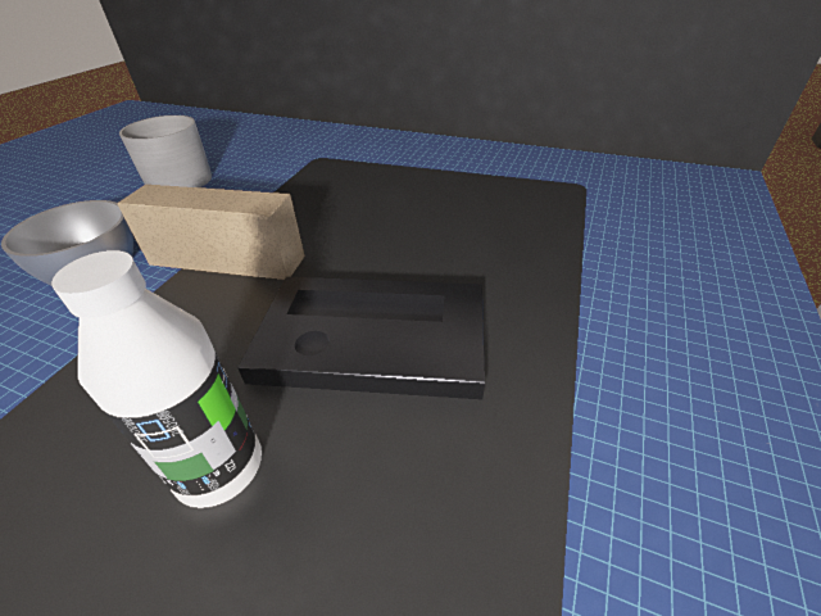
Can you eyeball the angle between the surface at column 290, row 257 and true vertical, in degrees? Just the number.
0
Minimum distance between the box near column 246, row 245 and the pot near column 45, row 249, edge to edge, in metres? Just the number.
0.018
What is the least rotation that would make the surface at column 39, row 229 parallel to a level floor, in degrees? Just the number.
83
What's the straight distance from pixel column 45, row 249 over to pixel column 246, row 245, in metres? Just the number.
0.245
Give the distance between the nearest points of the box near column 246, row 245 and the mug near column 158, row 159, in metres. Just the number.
0.138
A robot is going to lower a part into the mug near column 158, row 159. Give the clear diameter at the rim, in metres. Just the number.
0.087
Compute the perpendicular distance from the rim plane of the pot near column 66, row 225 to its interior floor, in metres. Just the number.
0.041
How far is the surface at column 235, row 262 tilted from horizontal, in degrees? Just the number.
90
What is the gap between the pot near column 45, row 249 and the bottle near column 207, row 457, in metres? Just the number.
0.244
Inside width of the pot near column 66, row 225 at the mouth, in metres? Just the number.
0.102
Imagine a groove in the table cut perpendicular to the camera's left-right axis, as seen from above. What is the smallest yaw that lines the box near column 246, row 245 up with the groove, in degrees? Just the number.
76
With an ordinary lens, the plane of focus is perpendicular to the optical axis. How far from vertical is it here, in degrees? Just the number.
41
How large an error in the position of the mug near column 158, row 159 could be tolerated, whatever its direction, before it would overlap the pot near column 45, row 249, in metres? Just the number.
0.104
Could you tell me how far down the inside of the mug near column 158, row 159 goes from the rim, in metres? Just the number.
0.073
